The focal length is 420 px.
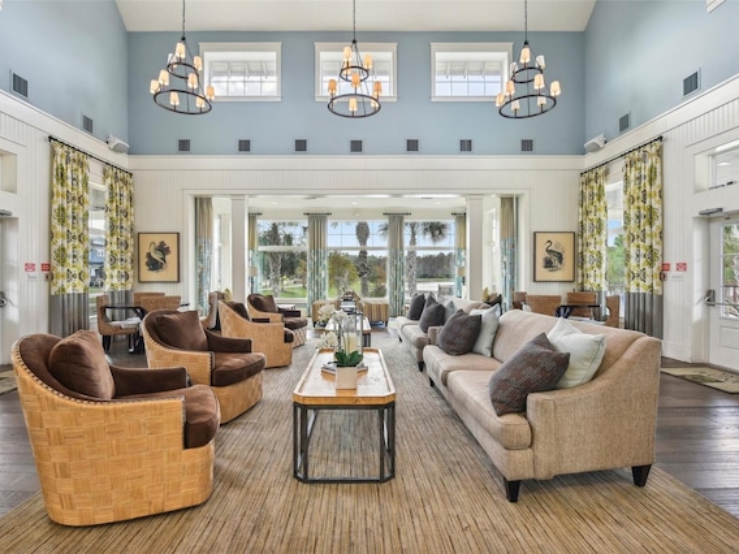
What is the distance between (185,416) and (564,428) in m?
2.09

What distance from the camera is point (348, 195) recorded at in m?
8.80

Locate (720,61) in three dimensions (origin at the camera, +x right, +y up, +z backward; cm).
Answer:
(456, 281, -563)

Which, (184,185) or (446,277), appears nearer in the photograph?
(184,185)

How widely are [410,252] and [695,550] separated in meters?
11.0

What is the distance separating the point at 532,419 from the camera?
234 centimetres

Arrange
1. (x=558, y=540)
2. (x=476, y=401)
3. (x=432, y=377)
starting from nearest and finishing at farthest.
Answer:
(x=558, y=540), (x=476, y=401), (x=432, y=377)

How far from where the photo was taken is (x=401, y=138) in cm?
870

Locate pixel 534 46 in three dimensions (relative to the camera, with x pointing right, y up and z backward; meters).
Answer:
(3.35, 4.71, -8.73)

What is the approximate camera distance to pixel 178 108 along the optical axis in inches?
342

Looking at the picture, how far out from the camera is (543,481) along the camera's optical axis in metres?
2.60

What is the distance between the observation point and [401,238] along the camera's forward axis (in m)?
12.5

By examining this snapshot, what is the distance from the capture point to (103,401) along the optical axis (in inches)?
83.4

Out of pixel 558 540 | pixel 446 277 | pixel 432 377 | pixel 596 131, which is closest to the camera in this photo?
pixel 558 540

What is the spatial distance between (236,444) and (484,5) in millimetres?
8951

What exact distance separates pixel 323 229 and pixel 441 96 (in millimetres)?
5194

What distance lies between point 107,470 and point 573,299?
304 inches

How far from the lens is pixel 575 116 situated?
8799 mm

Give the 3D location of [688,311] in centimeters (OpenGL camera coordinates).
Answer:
(451, -49, -610)

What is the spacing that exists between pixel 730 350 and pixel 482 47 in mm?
6877

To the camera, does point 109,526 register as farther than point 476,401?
No

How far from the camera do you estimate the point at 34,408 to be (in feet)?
6.64

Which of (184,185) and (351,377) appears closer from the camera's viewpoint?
(351,377)
